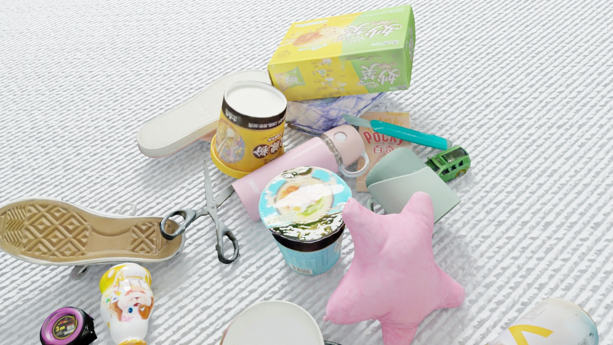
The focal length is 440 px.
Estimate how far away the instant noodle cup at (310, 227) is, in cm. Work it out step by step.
Edges: (306, 166), (306, 275)
Real size parallel to the image plane ≈ 14.0 cm
Apparent size = 275 - 166 = 109 px
Distance = focal length * real size / apparent size = 440 * 14.0 / 109 = 56.5 cm
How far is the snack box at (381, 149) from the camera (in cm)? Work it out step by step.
Edges: (371, 111), (367, 192)
Real size parallel to the image plane ≈ 12.9 cm
Apparent size = sqrt((371 - 367)^2 + (192 - 111)^2) = 81 px
Distance = focal length * real size / apparent size = 440 * 12.9 / 81 = 70.1 cm
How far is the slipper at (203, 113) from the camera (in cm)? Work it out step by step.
Edges: (140, 152), (269, 75)
Real size parallel to the image plane ≈ 26.1 cm
Apparent size = sqrt((269 - 140)^2 + (152 - 75)^2) = 150 px
Distance = focal length * real size / apparent size = 440 * 26.1 / 150 = 76.6 cm
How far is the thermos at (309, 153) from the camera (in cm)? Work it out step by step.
Edges: (239, 199), (363, 144)
Real size parallel to the image plane ≈ 20.0 cm
Apparent size = sqrt((363 - 239)^2 + (199 - 144)^2) = 136 px
Distance = focal length * real size / apparent size = 440 * 20.0 / 136 = 64.7 cm
